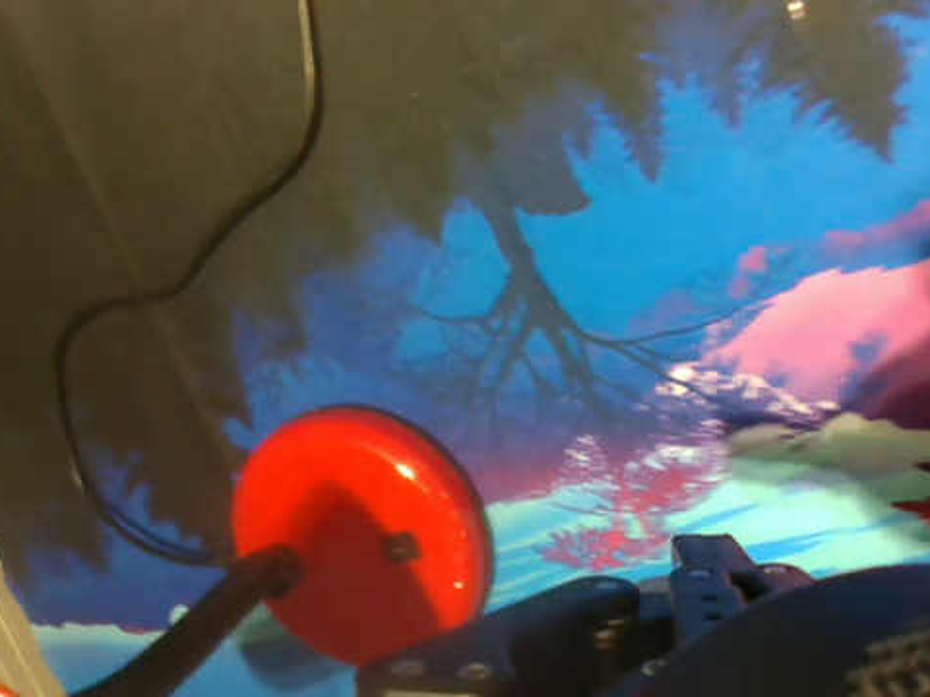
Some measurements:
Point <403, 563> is 0.025m above the work surface.
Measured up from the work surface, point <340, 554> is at 0.025m.
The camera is 0.363m above the work surface.
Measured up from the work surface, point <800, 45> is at 0.000m.
